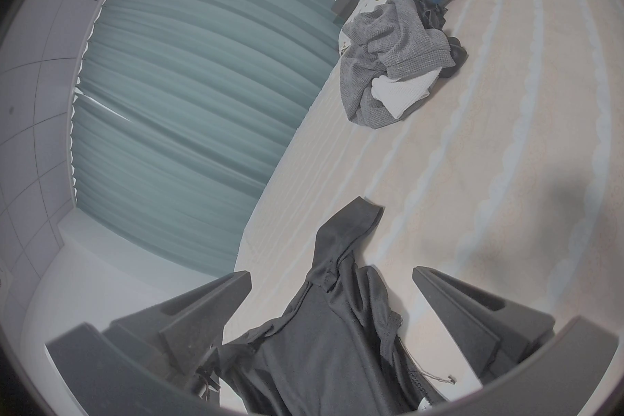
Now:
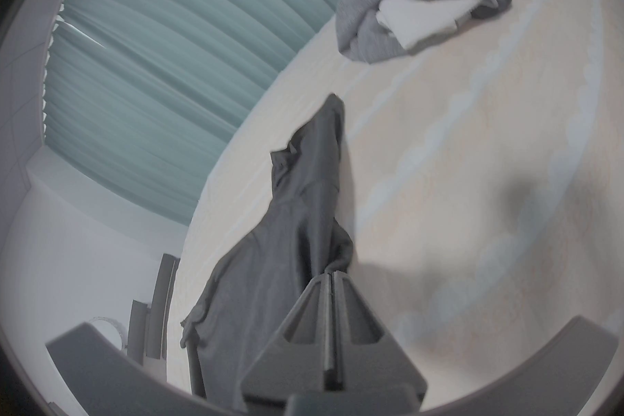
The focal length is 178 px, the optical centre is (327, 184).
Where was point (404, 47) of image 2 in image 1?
[395, 118]
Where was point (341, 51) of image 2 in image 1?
[350, 119]
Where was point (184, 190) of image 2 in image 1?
[218, 246]
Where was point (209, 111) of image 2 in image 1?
[235, 171]
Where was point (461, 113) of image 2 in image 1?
[436, 165]
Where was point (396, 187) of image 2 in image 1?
[405, 219]
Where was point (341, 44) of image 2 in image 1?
[349, 115]
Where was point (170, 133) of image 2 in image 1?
[201, 194]
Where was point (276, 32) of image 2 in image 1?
[283, 93]
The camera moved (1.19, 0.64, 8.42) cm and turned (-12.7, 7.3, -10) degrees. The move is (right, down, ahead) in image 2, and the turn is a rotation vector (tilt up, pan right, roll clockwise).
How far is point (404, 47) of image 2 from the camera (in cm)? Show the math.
Same point in image 1: (395, 118)
Lens distortion: too large to triangulate
Depth by eye ≈ 14.5 cm
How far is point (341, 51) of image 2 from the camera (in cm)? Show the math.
Same point in image 1: (350, 119)
Lens distortion: too large to triangulate
Depth by eye ≈ 24.9 cm
